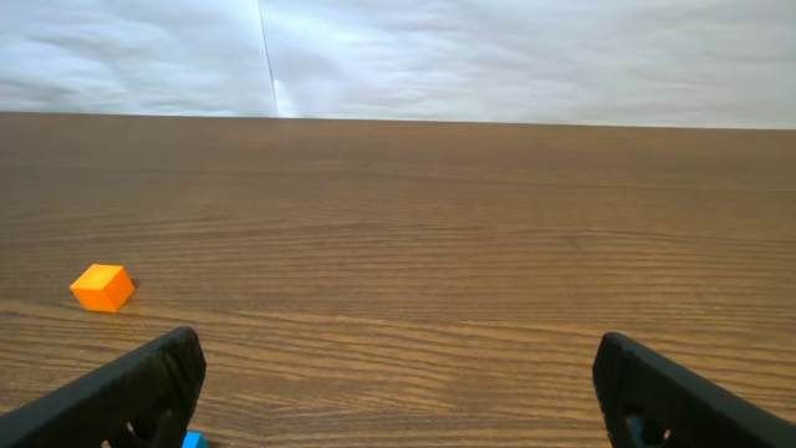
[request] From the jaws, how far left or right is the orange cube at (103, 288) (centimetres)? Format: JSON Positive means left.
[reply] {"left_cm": 22.6}
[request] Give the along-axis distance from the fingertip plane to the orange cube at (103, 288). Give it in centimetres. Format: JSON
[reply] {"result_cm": 17.1}
